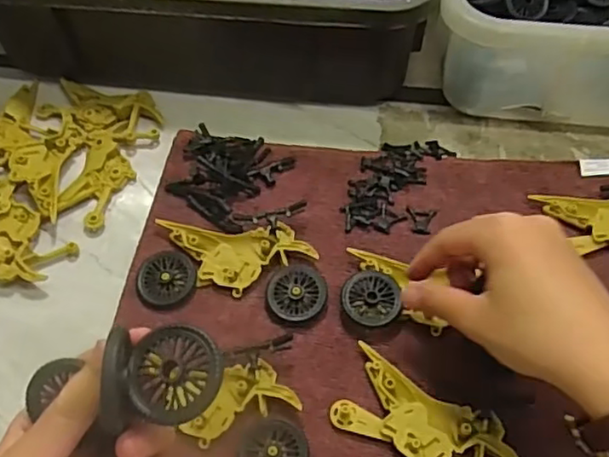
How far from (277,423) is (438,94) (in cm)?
28.6

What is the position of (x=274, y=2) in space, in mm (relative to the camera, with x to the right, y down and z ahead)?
(-19, -146, 404)

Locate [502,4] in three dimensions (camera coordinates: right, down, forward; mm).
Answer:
(163, -184, 515)

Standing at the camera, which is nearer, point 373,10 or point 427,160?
point 373,10

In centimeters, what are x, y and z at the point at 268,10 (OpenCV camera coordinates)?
(-2.3, -14.2, 40.7)

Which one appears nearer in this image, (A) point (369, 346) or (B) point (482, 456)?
(B) point (482, 456)

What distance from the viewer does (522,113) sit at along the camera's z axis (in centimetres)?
47.3

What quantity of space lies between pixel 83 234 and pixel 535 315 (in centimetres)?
29.7

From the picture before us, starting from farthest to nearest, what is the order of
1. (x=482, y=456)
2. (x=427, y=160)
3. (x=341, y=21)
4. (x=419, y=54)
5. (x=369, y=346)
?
1. (x=419, y=54)
2. (x=427, y=160)
3. (x=341, y=21)
4. (x=369, y=346)
5. (x=482, y=456)

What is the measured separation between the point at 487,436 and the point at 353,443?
0.240 ft

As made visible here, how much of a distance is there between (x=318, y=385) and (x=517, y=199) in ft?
0.632

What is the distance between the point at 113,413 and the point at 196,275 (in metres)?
0.174

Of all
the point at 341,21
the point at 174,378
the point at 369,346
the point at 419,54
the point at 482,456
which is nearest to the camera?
the point at 174,378

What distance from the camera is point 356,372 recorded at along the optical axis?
36.1cm

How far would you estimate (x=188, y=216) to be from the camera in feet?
1.393

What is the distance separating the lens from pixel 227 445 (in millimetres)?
341

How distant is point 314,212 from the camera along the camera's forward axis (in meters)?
0.427

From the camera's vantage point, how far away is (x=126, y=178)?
0.449m

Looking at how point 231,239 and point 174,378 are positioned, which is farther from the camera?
point 231,239

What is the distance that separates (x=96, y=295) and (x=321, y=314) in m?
0.146

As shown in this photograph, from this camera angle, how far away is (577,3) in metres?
0.522

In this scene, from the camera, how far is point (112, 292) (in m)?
0.402

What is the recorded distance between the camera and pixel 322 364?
36.2cm
